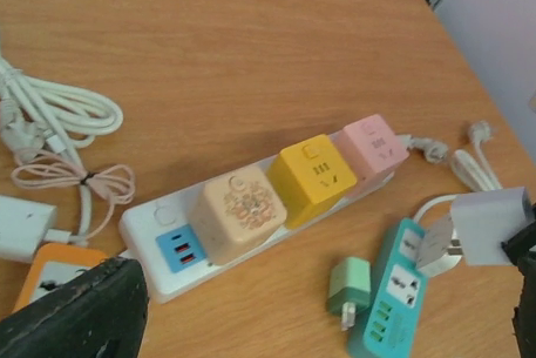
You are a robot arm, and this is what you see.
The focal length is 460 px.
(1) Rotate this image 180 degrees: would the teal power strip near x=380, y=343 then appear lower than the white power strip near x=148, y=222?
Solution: No
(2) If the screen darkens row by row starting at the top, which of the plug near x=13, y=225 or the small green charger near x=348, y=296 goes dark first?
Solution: The plug
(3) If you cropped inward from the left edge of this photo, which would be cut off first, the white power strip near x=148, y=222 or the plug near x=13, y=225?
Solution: The plug
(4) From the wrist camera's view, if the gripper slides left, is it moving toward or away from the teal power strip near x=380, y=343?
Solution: Away from
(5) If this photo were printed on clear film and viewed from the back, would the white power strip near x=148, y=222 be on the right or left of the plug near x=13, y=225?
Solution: Left
